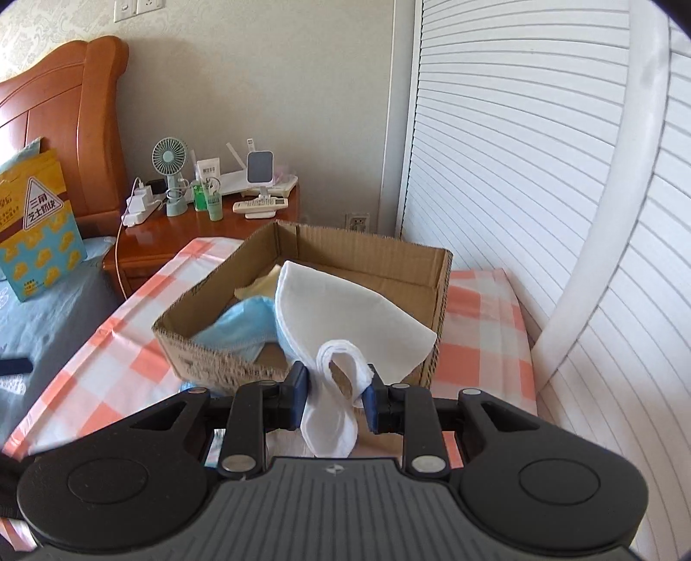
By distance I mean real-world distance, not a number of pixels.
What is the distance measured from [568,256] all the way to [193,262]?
0.551 metres

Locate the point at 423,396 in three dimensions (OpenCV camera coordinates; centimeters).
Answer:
(2.8, 3.2, 9.7)

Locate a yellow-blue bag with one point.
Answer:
(39, 225)

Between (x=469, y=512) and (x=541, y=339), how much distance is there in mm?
374

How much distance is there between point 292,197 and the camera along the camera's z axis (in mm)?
836

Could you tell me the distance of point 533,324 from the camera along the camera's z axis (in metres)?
0.407

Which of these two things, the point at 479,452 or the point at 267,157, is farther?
the point at 267,157

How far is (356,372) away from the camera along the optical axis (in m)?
0.133

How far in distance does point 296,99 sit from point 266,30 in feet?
0.793

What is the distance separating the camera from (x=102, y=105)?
1.852ft

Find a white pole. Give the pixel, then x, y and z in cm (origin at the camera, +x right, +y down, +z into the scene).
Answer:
[605,216], at (25.9, -7.7, 22.3)

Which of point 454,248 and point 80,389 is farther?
point 454,248

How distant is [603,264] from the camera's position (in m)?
0.234

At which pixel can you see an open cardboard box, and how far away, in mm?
[203,350], 251 mm

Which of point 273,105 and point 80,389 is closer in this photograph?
point 80,389

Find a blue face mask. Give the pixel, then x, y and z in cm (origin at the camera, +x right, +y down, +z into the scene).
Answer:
(242, 324), at (-9.4, 2.8, 31.1)

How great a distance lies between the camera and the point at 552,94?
289mm

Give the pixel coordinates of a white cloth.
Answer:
[346,315]

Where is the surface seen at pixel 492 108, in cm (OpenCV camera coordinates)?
(26.7, -32.1, 43.8)

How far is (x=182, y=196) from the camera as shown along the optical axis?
2.512 feet

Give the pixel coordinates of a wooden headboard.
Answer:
(65, 108)

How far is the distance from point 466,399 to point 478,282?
408mm

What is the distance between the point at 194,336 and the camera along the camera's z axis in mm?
304
